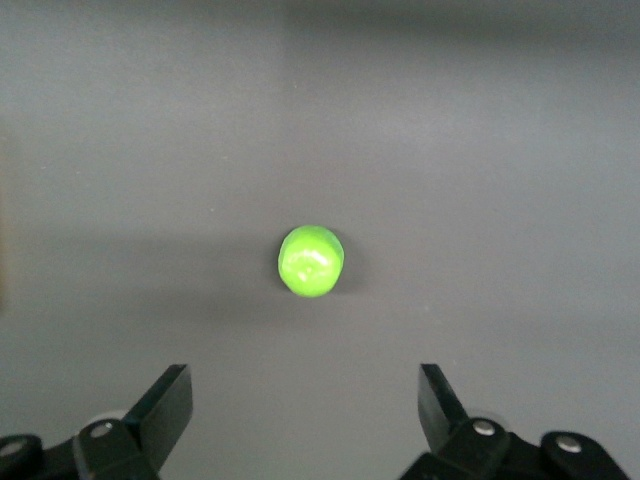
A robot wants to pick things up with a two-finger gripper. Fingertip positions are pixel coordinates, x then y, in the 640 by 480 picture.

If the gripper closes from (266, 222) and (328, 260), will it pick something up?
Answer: No

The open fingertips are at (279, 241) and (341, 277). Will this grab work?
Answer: Yes

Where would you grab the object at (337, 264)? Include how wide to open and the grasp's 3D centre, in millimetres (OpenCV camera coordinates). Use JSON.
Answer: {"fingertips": [[270, 254], [350, 266]], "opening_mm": 90, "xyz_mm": [-13, 21, 432]}

